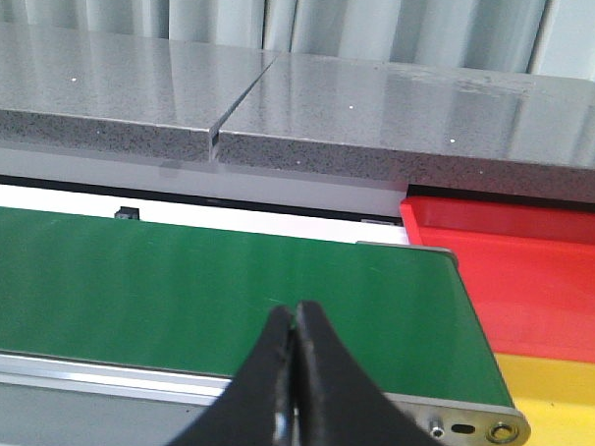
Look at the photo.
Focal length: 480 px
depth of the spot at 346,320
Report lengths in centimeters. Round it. 29 cm
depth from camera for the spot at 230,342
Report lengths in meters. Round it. 0.27 m
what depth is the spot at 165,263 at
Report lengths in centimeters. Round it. 33 cm
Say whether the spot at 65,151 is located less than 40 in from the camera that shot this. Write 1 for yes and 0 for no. 1
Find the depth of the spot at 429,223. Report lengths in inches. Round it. 21 in
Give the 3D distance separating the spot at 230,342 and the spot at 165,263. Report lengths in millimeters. 90 mm
